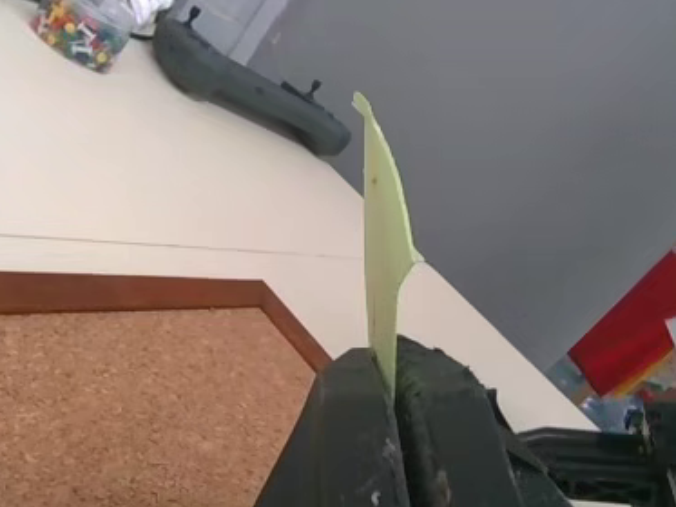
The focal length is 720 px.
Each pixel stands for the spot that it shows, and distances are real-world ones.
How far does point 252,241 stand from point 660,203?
25.46 inches

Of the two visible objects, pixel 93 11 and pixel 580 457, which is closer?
pixel 580 457

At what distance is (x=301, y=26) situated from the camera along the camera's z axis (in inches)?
34.95

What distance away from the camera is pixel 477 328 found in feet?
1.942

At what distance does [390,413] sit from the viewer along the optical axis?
7.2 centimetres

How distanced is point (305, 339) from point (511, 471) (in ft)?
0.862

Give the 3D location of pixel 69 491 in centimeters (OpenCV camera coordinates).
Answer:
(-6.8, 6.1, 17.5)

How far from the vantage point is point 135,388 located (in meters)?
0.226

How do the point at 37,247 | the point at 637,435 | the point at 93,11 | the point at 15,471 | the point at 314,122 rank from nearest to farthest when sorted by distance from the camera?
1. the point at 15,471
2. the point at 37,247
3. the point at 637,435
4. the point at 93,11
5. the point at 314,122

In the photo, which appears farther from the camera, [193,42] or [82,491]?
[193,42]

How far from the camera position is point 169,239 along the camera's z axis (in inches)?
13.93

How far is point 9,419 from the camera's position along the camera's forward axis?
18.2 centimetres

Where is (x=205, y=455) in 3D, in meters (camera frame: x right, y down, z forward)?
(-0.042, 0.064, 0.221)

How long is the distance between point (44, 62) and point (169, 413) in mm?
304

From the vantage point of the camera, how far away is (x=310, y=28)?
88.5cm

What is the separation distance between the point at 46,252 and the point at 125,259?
0.040 metres

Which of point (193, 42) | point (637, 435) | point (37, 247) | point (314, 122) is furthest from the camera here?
point (314, 122)

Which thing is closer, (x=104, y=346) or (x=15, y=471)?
(x=15, y=471)

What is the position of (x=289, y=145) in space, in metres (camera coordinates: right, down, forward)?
(-0.048, -0.103, 0.704)

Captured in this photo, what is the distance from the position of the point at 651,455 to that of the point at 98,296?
0.242m

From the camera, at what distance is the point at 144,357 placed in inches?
9.58

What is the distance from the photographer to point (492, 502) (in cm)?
6.0

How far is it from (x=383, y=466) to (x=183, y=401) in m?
0.185
